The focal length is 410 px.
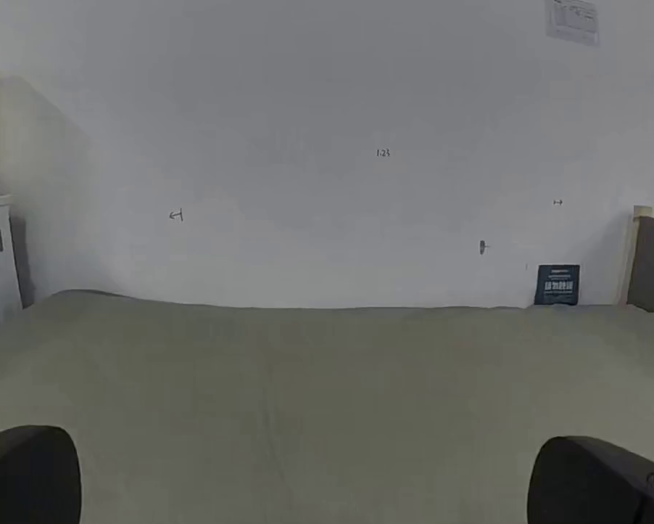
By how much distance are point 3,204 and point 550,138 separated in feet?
5.937

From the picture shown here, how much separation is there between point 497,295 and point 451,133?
0.553 meters

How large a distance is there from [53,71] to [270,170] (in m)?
0.856

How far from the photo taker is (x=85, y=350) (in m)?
0.842

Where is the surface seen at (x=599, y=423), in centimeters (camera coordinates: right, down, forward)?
(50.2, 30.0, 61.8)

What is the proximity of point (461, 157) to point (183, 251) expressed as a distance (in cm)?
92.2

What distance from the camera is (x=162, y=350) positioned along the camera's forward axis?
2.946ft

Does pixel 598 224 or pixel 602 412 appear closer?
pixel 602 412

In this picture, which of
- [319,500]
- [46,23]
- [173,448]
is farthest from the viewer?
[46,23]

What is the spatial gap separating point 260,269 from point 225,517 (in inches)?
34.62

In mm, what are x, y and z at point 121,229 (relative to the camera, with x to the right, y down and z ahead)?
(-674, -102, 1239)

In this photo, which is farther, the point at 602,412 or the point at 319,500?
the point at 602,412

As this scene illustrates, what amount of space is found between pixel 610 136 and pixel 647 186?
263 millimetres

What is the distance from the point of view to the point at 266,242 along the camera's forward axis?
4.114 ft

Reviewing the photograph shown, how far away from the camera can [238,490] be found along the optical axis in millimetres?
501

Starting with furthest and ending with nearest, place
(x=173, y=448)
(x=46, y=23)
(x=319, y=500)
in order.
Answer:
(x=46, y=23), (x=173, y=448), (x=319, y=500)

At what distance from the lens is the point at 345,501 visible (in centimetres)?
49.5

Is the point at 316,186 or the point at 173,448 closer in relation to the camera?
the point at 173,448

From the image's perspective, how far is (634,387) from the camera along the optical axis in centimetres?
70.6

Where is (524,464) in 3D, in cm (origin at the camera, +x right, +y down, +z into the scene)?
(30.8, 31.6, 54.7)

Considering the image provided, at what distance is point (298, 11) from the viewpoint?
108.1 cm

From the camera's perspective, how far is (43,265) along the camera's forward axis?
4.154 ft

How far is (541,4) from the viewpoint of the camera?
1.075 metres
